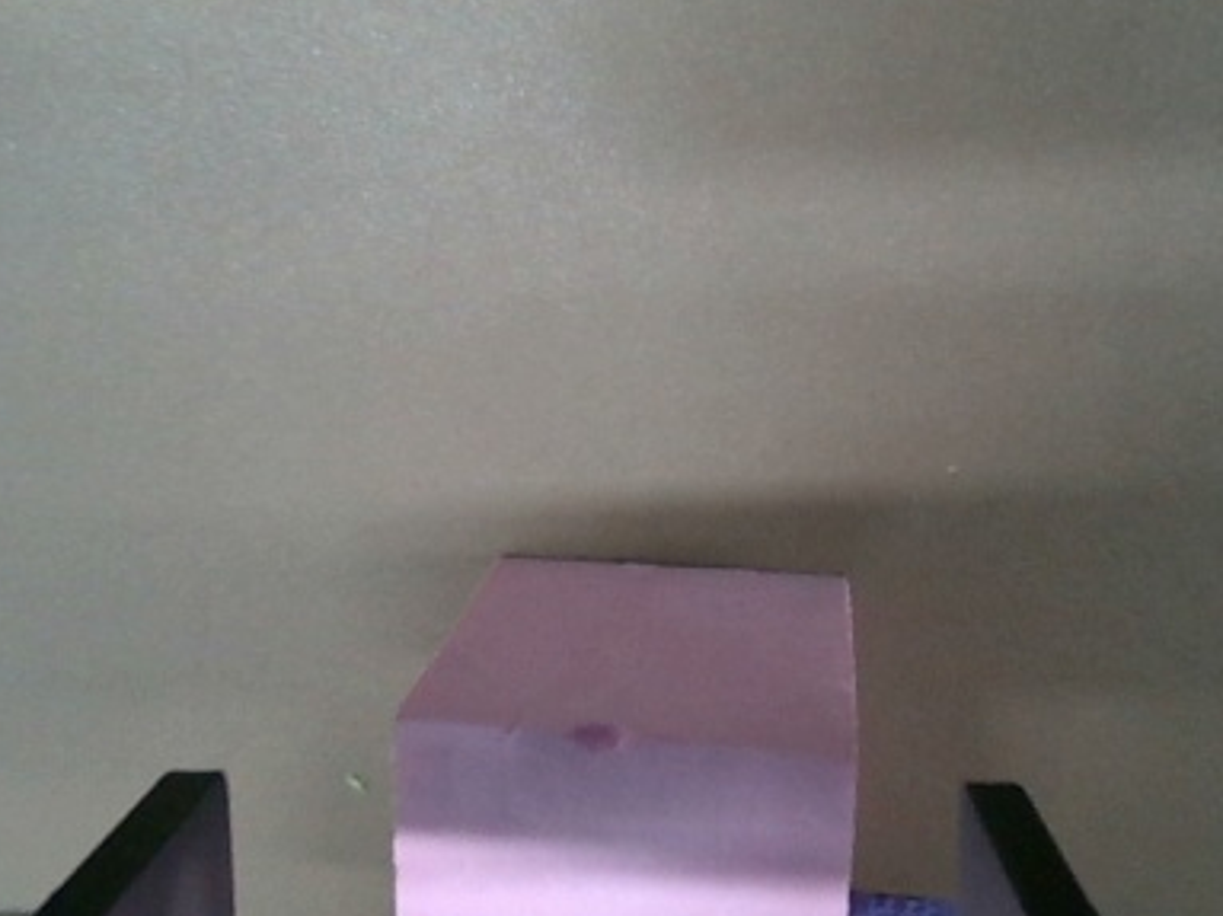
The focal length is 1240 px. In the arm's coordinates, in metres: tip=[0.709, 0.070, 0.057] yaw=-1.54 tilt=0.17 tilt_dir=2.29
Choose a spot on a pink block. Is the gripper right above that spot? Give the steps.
Pink block: at (624, 872)
Going straight down, the gripper lands at: (597, 840)
Gap right in the image ≈ 0.003 m
Gap up in the image ≈ -0.005 m
Image right, in the arm's axes = (cos(yaw), sin(yaw)) = (cos(-1.54), sin(-1.54)) = (0.031, -1.000)
Image up, in the arm's axes = (-sin(yaw), cos(yaw)) = (1.000, 0.031)
Move = gap right * image right + gap up * image up = 0.003 * (0.031, -1.000) + (-0.005) * (1.000, 0.031) = (-0.005, -0.003) m
New position = tip + move = (0.709, 0.070) + (-0.005, -0.003) = (0.704, 0.067) m
Length of the move = sqrt((-0.005)^2 + (-0.003)^2) = 0.006 m
Lined up (within 0.02 m)? 0.006 < 0.02, so yes
